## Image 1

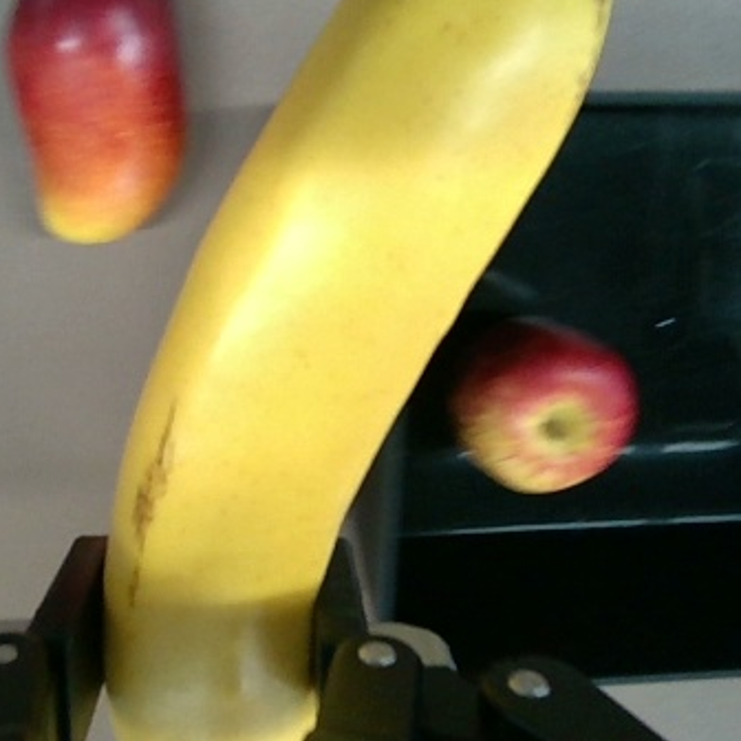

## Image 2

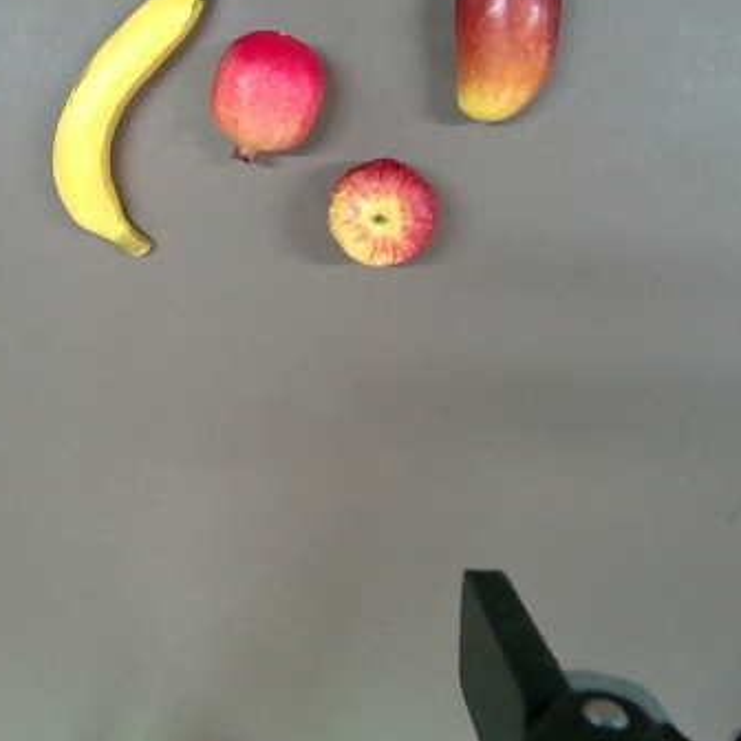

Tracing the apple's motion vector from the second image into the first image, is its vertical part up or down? down
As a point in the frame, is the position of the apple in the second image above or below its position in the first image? above
